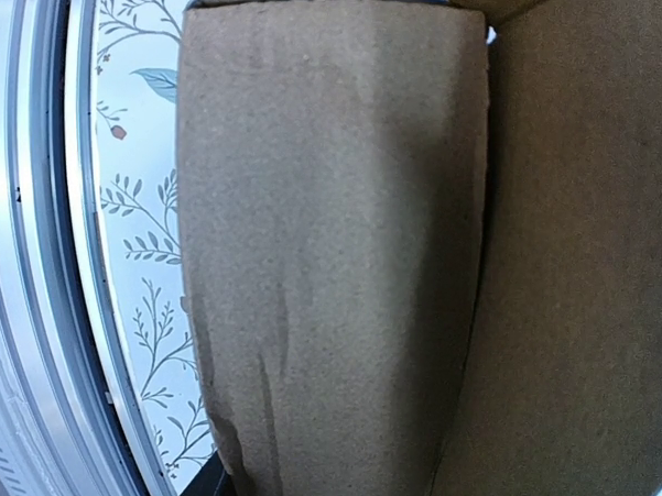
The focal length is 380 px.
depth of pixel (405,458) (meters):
0.06
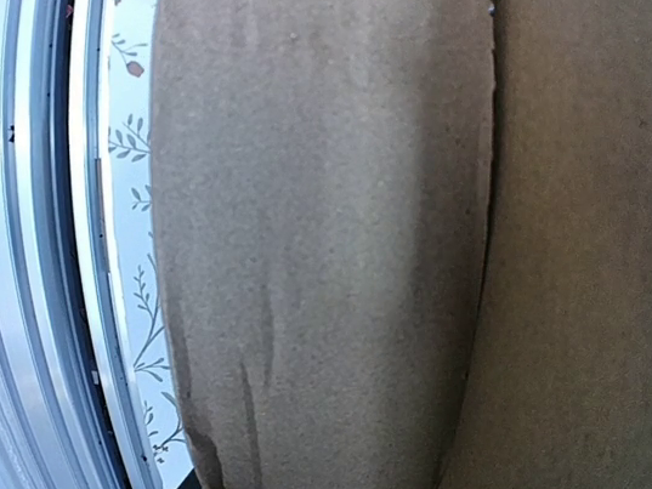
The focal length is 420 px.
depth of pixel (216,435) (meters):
0.06
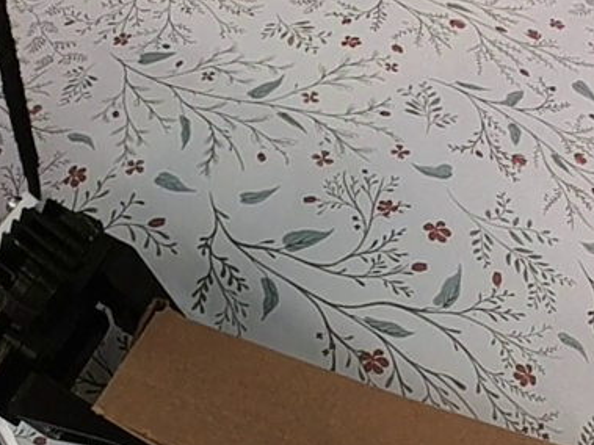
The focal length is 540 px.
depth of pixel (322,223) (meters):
0.34
